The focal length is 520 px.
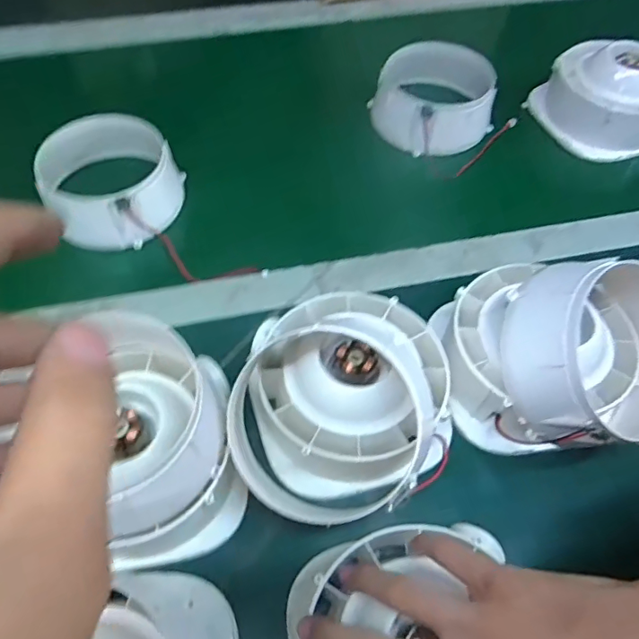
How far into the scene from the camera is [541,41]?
85.1cm

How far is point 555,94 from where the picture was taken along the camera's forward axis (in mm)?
596

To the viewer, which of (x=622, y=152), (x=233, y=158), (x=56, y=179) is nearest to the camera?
(x=56, y=179)

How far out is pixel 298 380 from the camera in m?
0.344

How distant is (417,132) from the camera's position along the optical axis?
551mm

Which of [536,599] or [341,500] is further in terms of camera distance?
[341,500]

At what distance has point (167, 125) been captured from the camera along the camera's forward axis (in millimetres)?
795

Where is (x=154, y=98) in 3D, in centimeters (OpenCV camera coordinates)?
(-23.7, -31.2, 77.1)

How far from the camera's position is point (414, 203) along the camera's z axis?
2.700 feet

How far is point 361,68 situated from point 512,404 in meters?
0.634

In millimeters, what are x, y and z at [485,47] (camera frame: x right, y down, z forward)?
(250, -409, 842)

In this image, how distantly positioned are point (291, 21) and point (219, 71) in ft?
0.403

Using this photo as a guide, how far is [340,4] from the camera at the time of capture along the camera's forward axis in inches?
28.87

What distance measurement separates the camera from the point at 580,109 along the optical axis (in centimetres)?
57.7

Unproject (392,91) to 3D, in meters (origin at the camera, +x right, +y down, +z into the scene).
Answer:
(0.074, -0.231, 0.560)

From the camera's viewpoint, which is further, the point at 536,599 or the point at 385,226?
the point at 385,226

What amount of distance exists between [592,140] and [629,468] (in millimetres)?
368

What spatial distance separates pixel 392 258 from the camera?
477 millimetres

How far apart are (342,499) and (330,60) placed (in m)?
0.671

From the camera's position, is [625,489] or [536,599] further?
[625,489]

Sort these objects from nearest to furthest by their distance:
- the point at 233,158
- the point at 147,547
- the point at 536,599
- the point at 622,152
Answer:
the point at 536,599 < the point at 147,547 < the point at 622,152 < the point at 233,158

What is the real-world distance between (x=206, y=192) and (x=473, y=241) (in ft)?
1.580

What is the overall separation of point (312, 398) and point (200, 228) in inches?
22.49
